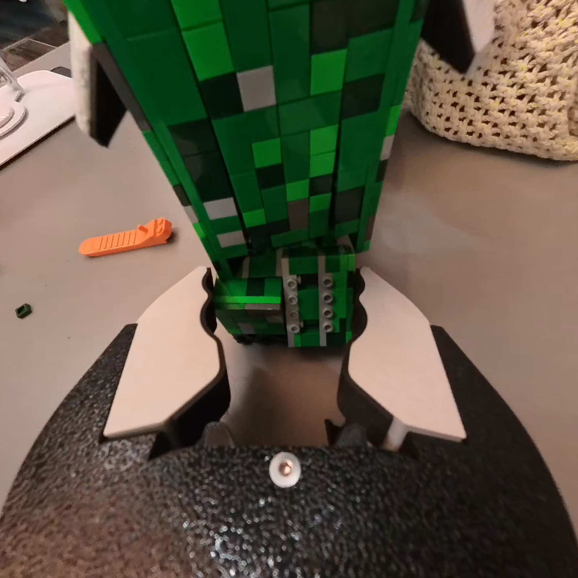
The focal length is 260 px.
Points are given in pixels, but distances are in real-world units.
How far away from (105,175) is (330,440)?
0.959 feet

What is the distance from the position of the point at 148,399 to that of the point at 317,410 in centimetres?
9.8

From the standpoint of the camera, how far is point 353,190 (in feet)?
0.274

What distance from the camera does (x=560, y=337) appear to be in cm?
14.6

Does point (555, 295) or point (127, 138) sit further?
point (127, 138)

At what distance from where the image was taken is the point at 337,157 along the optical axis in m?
0.075

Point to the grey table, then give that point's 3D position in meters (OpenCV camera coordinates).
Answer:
(478, 278), at (0.117, -0.007, 0.166)

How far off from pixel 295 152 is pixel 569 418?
17.5 cm

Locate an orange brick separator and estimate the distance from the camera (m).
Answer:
[124,242], 0.198 m

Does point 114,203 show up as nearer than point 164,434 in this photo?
No

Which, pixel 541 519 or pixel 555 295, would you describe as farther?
pixel 555 295

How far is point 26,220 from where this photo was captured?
0.227m

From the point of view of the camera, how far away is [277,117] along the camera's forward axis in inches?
2.42

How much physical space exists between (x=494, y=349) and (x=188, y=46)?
0.181m

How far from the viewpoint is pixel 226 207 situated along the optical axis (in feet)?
0.268

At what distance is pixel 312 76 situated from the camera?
55mm

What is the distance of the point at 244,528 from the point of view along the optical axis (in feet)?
0.140

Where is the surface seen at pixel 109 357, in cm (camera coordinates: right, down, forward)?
(-5.2, 2.0, 7.6)

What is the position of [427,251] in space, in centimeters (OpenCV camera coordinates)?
(9.2, -2.5, 17.8)
